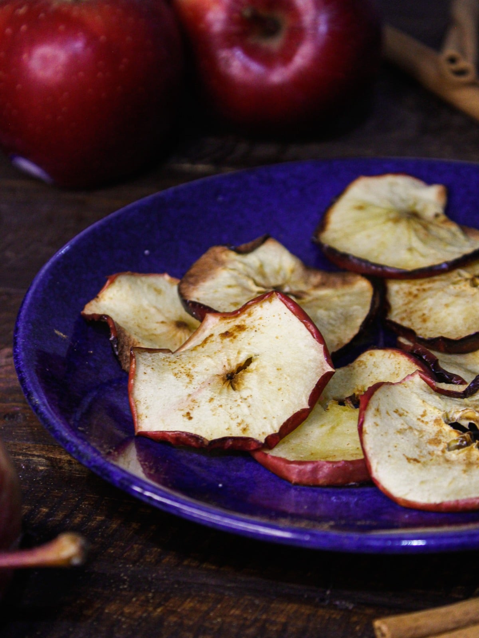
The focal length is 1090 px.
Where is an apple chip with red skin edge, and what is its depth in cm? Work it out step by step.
Location: (232, 378)
Edges: (134, 416), (324, 343)
Apparent span = √((324 − 134)² + (416 − 343)²) = 204 px
Actual span ≈ 6.0 cm
Depth = focal length × actual span / apparent span = 1090 × 6.0 / 204 = 32.1 cm
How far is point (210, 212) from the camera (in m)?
0.416
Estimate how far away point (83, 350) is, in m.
0.352
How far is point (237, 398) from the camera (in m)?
0.319
